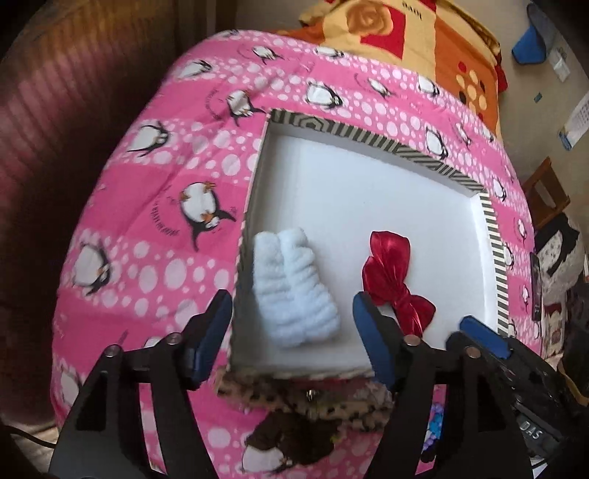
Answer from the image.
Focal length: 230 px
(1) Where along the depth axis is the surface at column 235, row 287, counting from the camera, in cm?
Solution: 14
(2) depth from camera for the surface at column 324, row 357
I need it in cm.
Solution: 17
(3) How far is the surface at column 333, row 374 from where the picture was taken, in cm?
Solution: 13
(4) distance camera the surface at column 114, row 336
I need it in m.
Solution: 0.13
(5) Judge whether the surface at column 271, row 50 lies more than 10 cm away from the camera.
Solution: yep
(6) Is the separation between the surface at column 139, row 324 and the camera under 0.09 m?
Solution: nope
